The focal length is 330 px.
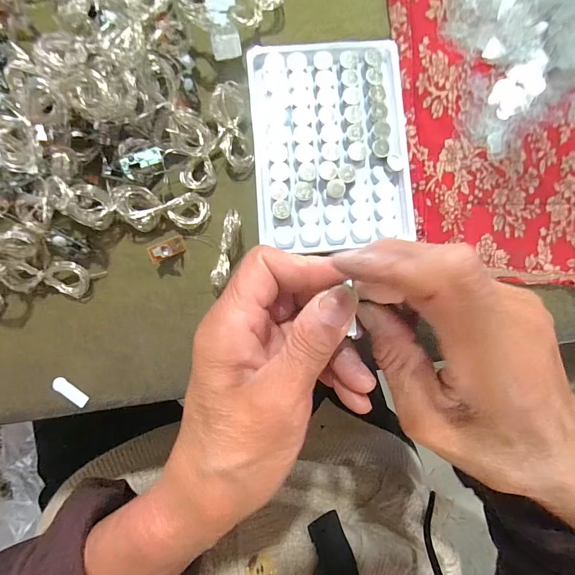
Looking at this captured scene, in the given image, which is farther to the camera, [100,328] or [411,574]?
[411,574]

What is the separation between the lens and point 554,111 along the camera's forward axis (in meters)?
0.207

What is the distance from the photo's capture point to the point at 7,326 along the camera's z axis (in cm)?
19.9

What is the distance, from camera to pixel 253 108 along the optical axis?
19.7cm

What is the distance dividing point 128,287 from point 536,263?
254 mm

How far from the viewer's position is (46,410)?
199 millimetres

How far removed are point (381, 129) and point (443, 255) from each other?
129mm

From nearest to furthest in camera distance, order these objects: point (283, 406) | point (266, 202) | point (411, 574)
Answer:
1. point (283, 406)
2. point (266, 202)
3. point (411, 574)

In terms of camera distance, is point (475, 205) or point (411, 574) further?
point (411, 574)

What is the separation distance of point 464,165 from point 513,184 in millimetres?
34

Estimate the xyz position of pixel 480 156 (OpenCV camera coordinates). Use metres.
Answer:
(0.121, -0.082, 0.206)

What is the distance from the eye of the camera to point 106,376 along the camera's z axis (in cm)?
20.0

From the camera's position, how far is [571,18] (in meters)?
0.195

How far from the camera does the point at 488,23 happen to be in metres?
0.208

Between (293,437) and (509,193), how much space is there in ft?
0.645

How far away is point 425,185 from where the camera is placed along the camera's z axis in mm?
206

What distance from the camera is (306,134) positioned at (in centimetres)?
19.9

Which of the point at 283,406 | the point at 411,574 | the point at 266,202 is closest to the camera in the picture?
the point at 283,406

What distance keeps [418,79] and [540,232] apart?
12.3 cm

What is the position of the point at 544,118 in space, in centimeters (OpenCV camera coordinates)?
(16.3, -10.7, 20.8)

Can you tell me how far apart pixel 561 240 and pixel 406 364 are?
0.147m

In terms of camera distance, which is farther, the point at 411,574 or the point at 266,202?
the point at 411,574

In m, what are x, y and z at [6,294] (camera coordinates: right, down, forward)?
(-0.170, 0.004, 0.199)
